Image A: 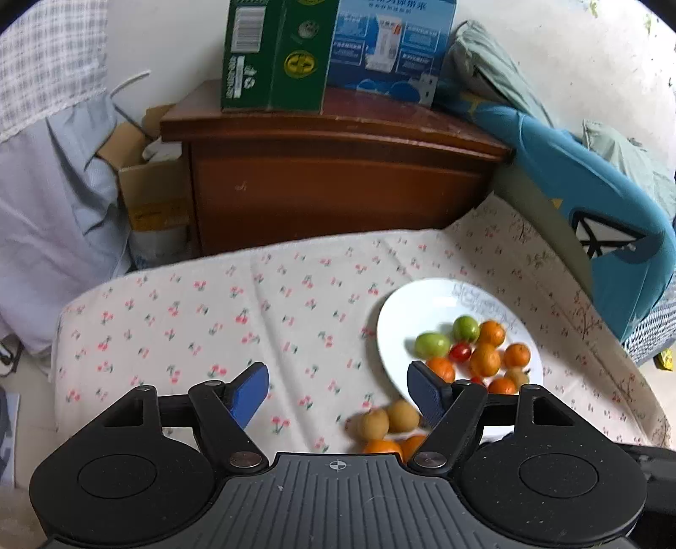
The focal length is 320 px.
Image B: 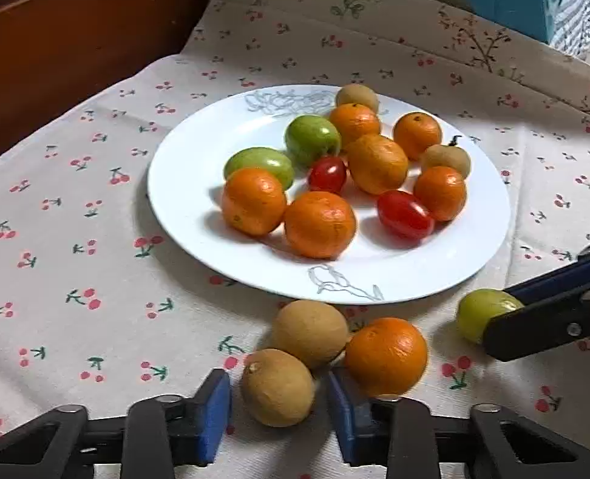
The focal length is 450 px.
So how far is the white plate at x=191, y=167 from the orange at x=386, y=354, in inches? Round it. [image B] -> 6
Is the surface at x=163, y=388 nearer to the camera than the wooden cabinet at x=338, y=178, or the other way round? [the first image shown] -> surface at x=163, y=388
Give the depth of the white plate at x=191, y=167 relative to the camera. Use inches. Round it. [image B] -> 10
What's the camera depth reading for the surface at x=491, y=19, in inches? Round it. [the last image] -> 12
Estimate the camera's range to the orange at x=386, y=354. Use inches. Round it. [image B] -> 6
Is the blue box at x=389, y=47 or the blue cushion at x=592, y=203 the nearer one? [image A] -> blue cushion
